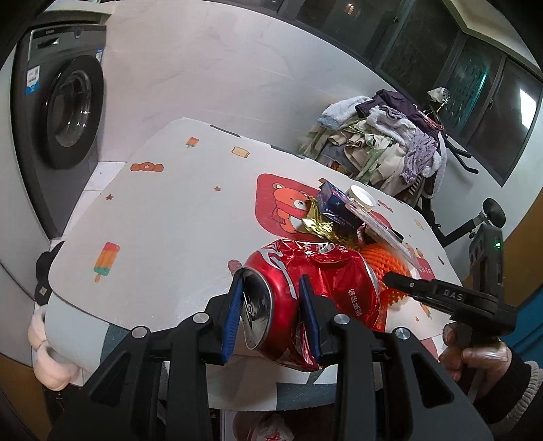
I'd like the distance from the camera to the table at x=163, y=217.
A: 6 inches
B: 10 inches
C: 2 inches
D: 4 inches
B
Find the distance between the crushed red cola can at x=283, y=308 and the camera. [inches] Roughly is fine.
4 inches
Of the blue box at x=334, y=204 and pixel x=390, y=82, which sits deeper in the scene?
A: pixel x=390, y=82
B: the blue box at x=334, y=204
A
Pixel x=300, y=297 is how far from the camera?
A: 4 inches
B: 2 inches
A
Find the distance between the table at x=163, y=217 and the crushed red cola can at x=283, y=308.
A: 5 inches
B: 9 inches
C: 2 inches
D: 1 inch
B
